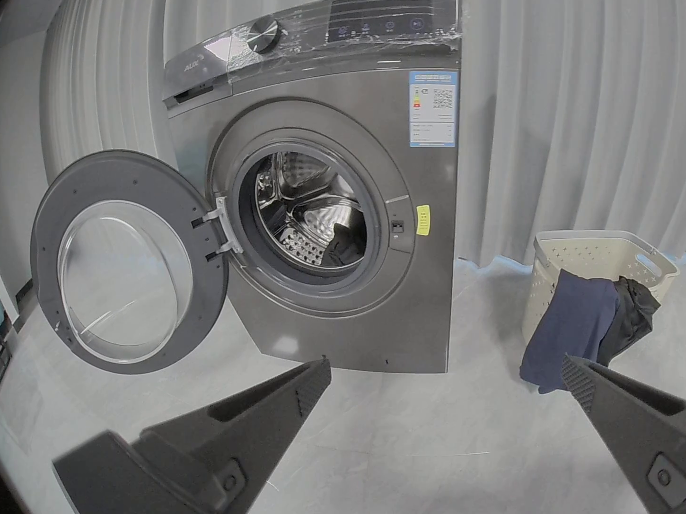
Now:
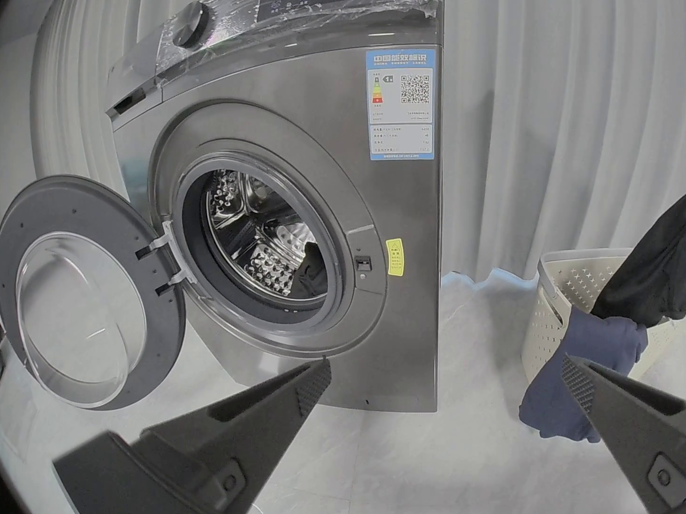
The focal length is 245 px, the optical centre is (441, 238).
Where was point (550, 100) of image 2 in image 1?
[545, 103]
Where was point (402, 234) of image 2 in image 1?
[429, 202]
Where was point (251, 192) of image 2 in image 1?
[284, 181]
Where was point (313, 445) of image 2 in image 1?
[336, 404]
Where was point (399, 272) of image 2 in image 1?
[425, 231]
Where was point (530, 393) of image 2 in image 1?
[528, 350]
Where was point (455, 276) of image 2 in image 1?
[462, 262]
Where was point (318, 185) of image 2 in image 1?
[367, 165]
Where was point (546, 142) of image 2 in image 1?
[542, 139]
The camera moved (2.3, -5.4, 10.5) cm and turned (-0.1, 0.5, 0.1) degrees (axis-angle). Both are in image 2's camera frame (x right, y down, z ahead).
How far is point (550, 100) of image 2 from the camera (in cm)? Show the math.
Match in image 1: (545, 103)
Lens distortion: too large to triangulate
Depth: about 69.1 cm
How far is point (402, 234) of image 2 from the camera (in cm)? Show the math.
Match in image 1: (429, 202)
Lens distortion: small
Corrected for the turn = (429, 202) rotated by (0.1, -0.5, -0.1) degrees = (427, 202)
Parallax in y = 202 - 234 = -32 px
Pixels from centre = 202 - 238 = -36 px
Depth = (focal length * move down - pixels from centre * move ahead) / parallax = (245 * (-5.4) - (-36) * 10.5) / (-32) = (-1323 - (-378)) / (-32) = -945 / (-32) = 29.5 cm
